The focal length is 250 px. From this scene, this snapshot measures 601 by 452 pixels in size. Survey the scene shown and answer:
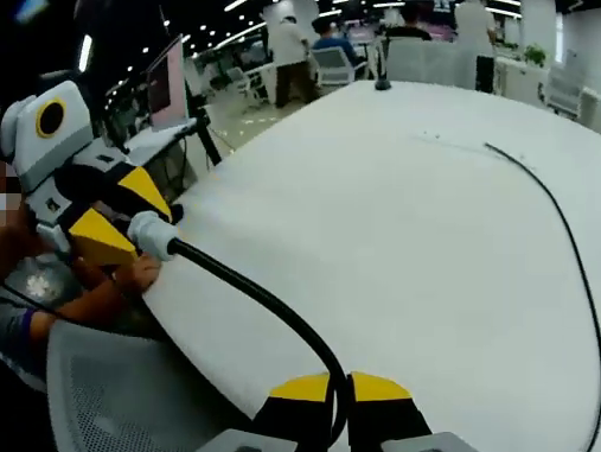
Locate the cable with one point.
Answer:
(262, 301)

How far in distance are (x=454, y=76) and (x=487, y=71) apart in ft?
6.140

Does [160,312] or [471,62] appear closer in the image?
[160,312]

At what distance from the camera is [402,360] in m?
0.194

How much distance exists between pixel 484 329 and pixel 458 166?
0.309 meters

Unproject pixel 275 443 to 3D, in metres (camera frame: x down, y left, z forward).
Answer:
(0.055, 0.009, 0.046)

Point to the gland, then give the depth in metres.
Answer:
(152, 236), 0.109 metres

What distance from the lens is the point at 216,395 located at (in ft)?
0.765

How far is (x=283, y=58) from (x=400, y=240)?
3.496 m

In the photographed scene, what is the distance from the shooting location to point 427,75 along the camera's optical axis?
901 millimetres

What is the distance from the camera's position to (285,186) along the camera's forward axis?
46.7 centimetres

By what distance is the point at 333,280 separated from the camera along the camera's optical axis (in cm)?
28.5

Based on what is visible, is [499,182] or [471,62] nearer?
[499,182]

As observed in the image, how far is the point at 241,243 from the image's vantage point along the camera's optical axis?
0.383 meters

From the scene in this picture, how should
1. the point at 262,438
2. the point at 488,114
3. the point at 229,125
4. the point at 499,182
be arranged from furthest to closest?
the point at 229,125 → the point at 488,114 → the point at 499,182 → the point at 262,438

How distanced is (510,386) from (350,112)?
758 millimetres

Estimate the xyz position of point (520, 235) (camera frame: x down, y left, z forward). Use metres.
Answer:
(0.004, -0.293, 0.240)

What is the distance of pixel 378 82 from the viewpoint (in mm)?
849

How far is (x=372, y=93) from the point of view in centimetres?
84.1
